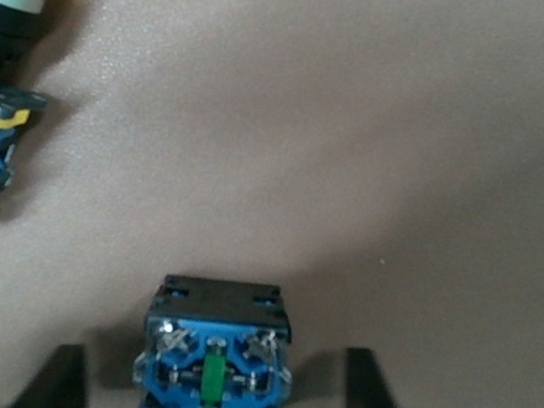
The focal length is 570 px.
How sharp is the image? Slightly blurry and grainy
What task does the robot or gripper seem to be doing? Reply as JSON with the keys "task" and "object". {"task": "reaching to grasp an object", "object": "small blocky mechanical or electrical part"}
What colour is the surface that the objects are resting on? The surface is a greyish beige.
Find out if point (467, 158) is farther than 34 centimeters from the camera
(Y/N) N
